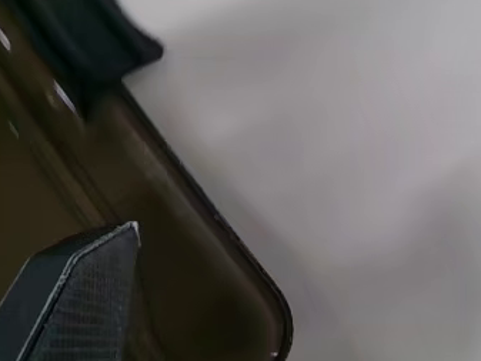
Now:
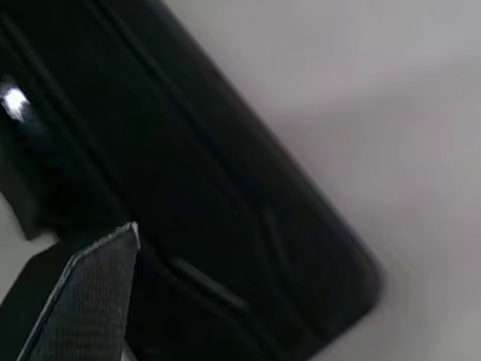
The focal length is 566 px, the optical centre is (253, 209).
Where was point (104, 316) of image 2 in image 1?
on the gripper
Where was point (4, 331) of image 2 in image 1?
on the gripper
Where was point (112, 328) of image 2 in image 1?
on the gripper
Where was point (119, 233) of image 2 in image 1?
on the gripper
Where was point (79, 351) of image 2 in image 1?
on the gripper
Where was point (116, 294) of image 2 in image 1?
on the gripper
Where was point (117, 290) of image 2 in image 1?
on the gripper
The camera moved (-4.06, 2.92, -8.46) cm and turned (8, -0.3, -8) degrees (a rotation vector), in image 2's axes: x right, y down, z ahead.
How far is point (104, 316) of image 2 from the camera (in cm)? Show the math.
In image 1: it moves with the camera, so can't triangulate
Depth by eye: about 8.4 cm
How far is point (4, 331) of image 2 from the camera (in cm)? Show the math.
In image 1: it moves with the camera, so can't triangulate
Depth by eye: about 6.5 cm
